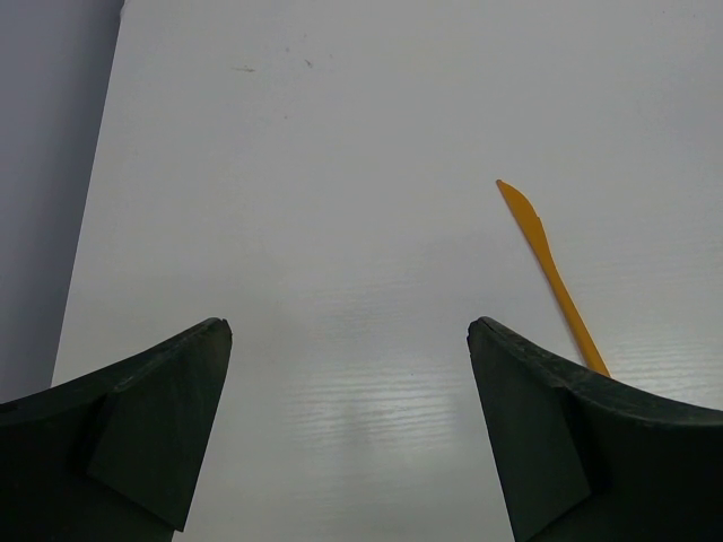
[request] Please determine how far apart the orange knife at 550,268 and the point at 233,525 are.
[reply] 9.3 in
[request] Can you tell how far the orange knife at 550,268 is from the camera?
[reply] 10.6 in
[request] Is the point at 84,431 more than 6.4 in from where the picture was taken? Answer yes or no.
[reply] No
